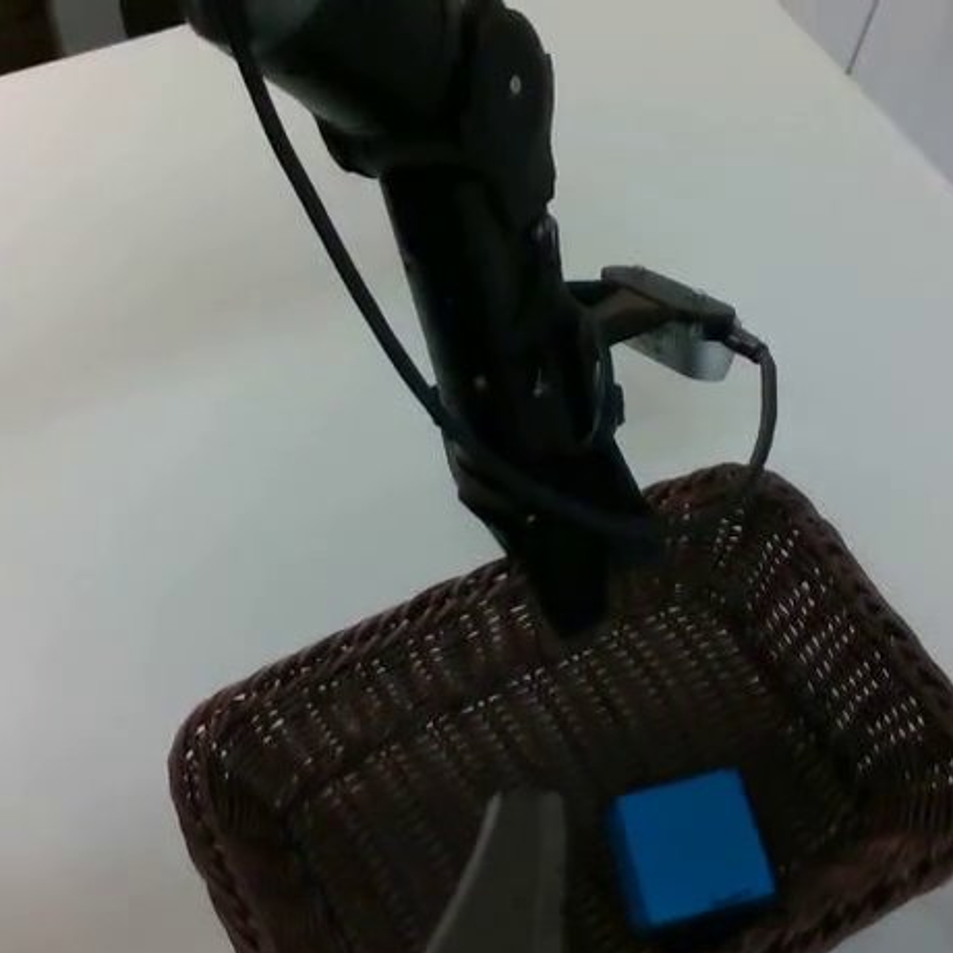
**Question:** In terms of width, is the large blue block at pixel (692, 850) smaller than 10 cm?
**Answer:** yes

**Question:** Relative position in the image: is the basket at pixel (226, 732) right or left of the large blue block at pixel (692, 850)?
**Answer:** left

